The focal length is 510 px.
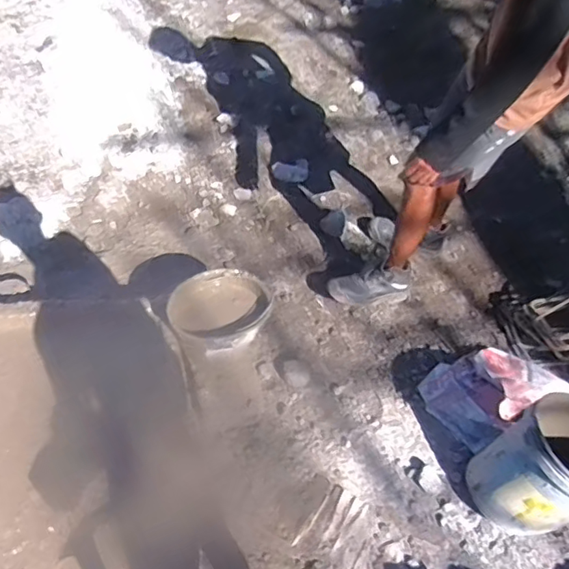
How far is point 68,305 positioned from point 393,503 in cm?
119.8

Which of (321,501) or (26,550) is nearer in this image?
(26,550)

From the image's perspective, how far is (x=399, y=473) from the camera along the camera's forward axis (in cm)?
165.3

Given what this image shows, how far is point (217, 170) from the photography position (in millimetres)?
2394

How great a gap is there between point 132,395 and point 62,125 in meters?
1.621

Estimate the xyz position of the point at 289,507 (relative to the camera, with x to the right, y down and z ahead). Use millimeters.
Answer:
(14, 677, 1493)

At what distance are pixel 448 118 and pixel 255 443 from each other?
1.026 m

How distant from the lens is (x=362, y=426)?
172.7 centimetres

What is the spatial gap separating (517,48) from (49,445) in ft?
4.912

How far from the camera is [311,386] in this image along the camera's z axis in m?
1.768

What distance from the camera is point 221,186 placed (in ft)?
7.587

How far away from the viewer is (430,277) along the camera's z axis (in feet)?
7.351

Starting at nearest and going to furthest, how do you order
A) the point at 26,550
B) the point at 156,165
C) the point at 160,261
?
1. the point at 26,550
2. the point at 160,261
3. the point at 156,165

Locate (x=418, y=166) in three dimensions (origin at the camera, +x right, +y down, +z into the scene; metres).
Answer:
(0.322, -0.286, 1.403)

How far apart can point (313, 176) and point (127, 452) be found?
1.570 m

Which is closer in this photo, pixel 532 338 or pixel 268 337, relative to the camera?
pixel 268 337

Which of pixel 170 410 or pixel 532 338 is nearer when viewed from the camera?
pixel 170 410

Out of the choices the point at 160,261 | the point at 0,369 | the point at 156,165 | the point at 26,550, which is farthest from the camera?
the point at 156,165

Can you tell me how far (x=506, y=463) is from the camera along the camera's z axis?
1.499 meters

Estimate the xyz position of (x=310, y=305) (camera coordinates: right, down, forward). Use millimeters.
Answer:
(90, 87, 1997)

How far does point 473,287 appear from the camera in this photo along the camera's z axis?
7.603 ft

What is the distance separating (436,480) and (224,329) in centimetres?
83.3

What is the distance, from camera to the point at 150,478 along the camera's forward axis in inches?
54.39
